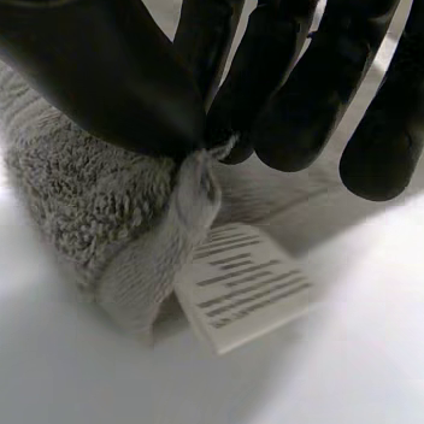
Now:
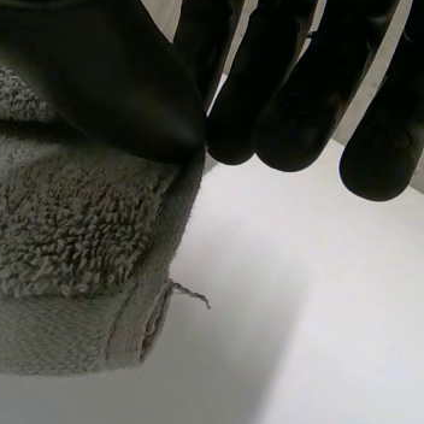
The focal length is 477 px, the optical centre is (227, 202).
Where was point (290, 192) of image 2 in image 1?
out of view
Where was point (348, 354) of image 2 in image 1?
out of view
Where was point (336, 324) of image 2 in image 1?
out of view
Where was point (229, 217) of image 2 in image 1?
out of view
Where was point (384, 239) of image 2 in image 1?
out of view
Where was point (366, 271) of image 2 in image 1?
out of view
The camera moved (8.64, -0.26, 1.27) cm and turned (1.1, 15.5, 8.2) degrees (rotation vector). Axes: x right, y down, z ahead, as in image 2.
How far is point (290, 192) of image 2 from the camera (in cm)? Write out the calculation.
Match in image 1: out of view, so can't triangulate
Estimated depth: about 38.8 cm
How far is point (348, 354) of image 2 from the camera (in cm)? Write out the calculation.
Match in image 1: out of view, so can't triangulate
Estimated depth: about 24.0 cm
